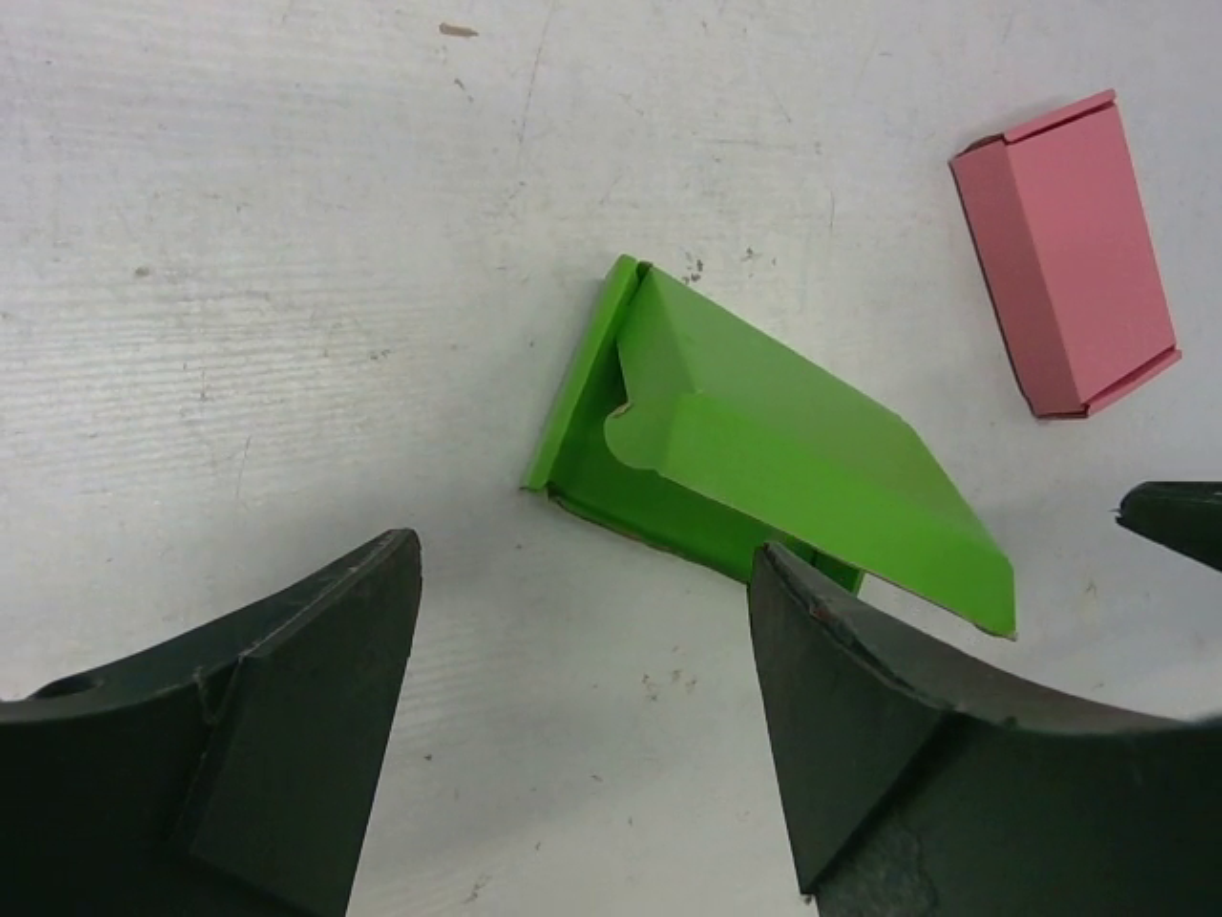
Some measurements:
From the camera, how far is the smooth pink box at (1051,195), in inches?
12.6in
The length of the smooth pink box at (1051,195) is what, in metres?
0.128m
